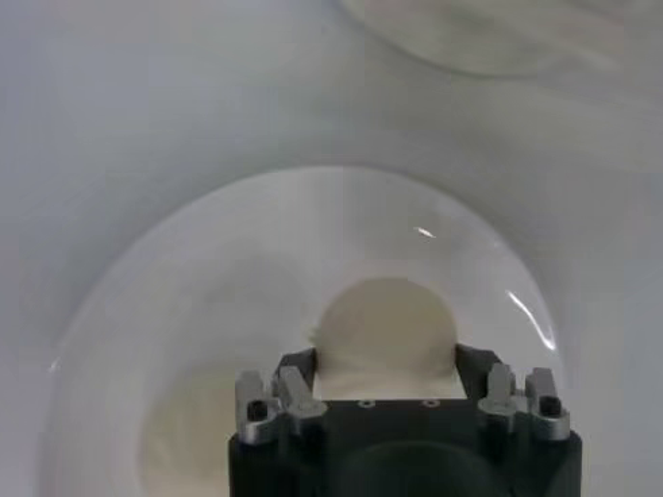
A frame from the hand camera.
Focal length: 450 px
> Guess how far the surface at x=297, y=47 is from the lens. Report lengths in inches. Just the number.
11.0
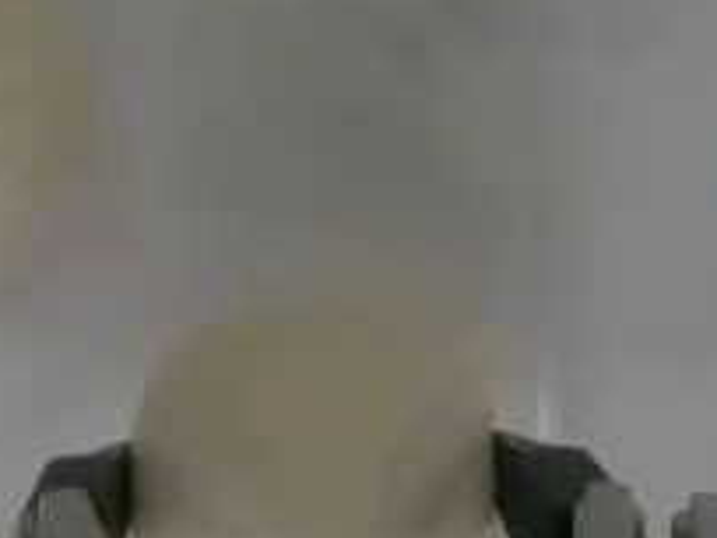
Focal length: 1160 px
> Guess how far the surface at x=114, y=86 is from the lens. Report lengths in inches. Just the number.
10.0
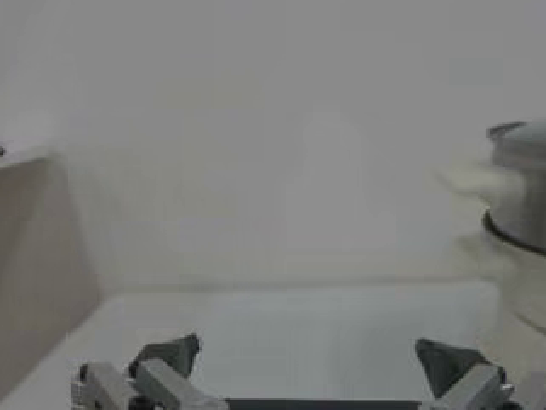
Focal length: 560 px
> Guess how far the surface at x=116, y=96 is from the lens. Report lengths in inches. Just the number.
29.3
